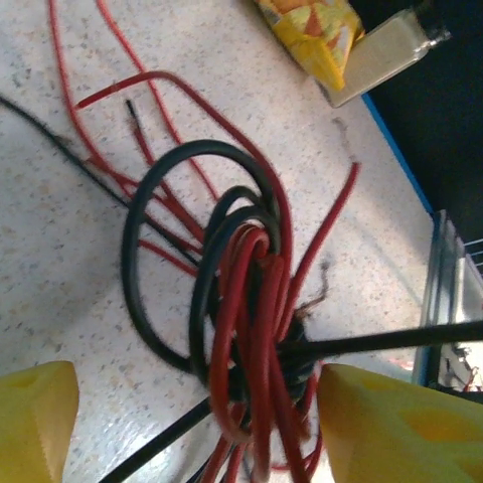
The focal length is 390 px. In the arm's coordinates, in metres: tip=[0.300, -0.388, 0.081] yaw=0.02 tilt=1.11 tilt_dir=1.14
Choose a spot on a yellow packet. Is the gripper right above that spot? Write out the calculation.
Yellow packet: pixel (312, 30)
Where the gripper would land: (196, 384)
Error right in the image ≈ 0.145 m
Error up in the image ≈ 0.289 m
Image right, in the arm's axes = (cos(yaw), sin(yaw)) = (cos(0.02), sin(0.02)) = (1.000, 0.020)
Image up, in the arm's axes = (-sin(yaw), cos(yaw)) = (-0.020, 1.000)
Move = error right × image right + error up × image up = 0.145 × (1.000, 0.020) + 0.289 × (-0.020, 1.000) = (0.139, 0.292) m
Goal = tip + move = (0.300, -0.388) + (0.139, 0.292) = (0.439, -0.096) m
Distance to move = √(0.139² + 0.292²) = 0.323 m
Lined up (within 0.02 m)? 0.323 ≥ 0.02, so no
